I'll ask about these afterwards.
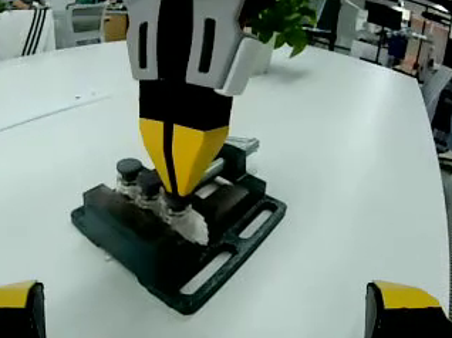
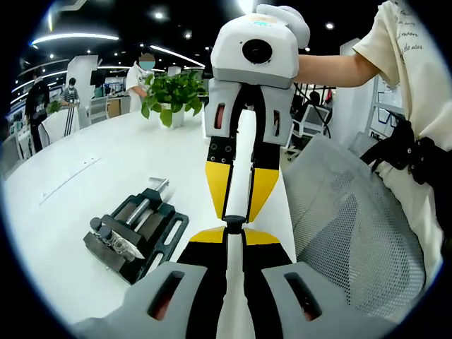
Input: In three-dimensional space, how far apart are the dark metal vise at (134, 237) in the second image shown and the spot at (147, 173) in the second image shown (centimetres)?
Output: 23.3 centimetres
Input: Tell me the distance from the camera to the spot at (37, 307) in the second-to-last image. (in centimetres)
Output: 8.4 centimetres
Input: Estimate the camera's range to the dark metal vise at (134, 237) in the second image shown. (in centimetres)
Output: 14.0 centimetres
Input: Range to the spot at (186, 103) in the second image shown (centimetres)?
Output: 66.0 centimetres
